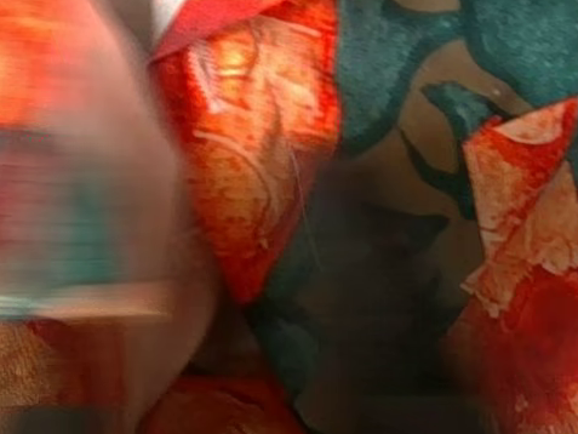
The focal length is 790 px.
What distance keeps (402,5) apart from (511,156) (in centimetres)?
4.1

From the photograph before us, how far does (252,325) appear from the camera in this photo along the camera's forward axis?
0.563 ft

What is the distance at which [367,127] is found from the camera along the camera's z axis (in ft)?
0.58

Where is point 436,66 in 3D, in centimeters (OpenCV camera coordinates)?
(3.1, -3.4, 18.6)

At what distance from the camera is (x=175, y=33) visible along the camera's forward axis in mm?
155

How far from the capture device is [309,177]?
173mm

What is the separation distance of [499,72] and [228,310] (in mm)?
81

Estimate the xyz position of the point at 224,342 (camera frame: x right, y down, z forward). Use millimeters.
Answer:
(-15, 27, 171)

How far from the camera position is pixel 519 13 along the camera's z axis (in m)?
0.19

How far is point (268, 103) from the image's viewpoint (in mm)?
168

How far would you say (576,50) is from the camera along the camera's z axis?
19.4cm

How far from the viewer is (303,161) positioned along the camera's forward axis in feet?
0.57

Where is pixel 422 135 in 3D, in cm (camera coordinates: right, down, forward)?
(2.8, -1.8, 18.2)

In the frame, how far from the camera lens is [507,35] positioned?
19.0 centimetres
